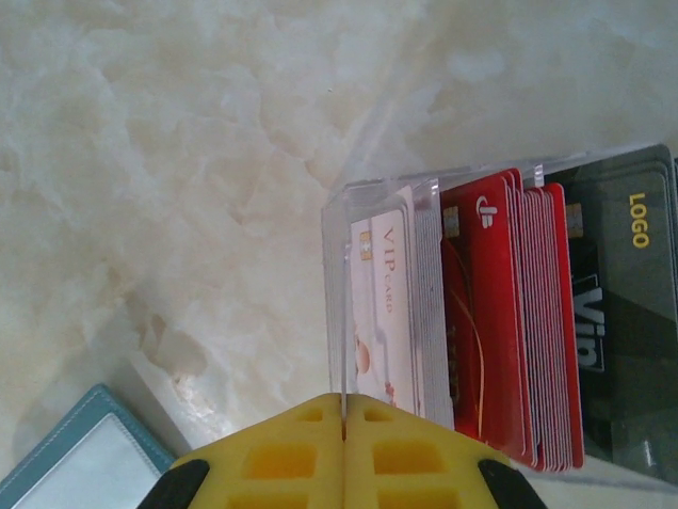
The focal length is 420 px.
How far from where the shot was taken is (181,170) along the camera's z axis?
0.219 metres

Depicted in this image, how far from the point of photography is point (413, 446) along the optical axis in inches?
2.76

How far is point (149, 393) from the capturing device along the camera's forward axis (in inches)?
8.49

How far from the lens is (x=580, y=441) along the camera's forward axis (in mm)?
120

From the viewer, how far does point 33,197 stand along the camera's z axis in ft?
0.767

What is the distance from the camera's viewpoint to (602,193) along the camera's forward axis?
0.414ft

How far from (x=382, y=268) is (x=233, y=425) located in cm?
11.5

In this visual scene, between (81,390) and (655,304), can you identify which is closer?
(655,304)

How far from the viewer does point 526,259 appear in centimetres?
12.6

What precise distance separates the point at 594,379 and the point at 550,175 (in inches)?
2.65

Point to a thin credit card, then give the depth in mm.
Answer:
(385,318), 160 mm

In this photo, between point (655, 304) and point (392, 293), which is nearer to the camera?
point (655, 304)

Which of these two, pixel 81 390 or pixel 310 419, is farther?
pixel 81 390

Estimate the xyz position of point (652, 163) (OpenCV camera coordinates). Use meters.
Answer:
(0.087, -0.025, 0.115)

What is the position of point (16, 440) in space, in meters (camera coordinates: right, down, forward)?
(-0.177, 0.102, 0.227)

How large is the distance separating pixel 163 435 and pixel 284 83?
0.623ft

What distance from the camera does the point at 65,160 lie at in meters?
0.231

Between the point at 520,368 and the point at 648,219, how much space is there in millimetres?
55
